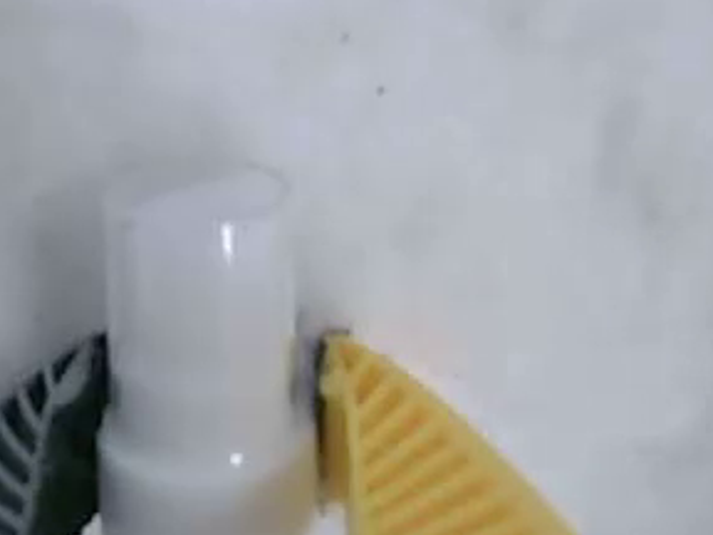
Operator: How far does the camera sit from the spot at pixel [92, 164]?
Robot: It's roughly 124 mm from the lens.
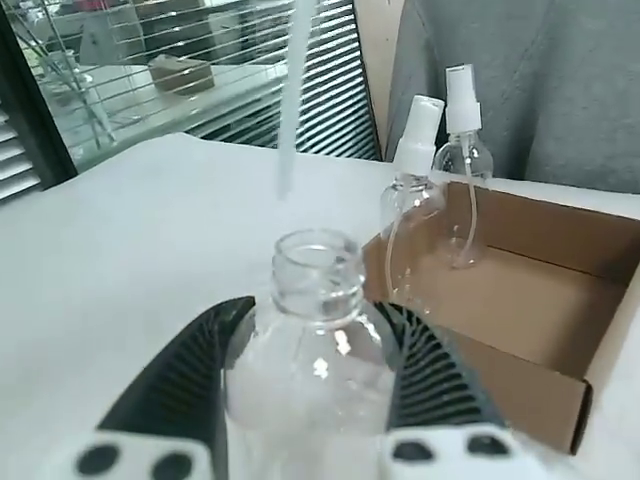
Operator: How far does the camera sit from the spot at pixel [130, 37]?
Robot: It's roughly 847 mm from the lens.
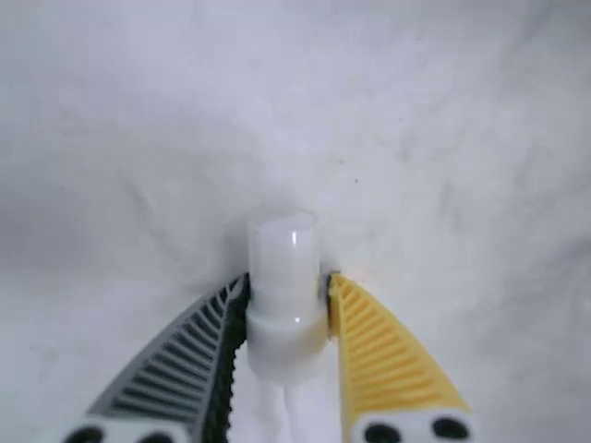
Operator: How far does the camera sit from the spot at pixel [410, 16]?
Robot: It's roughly 108 mm from the lens.
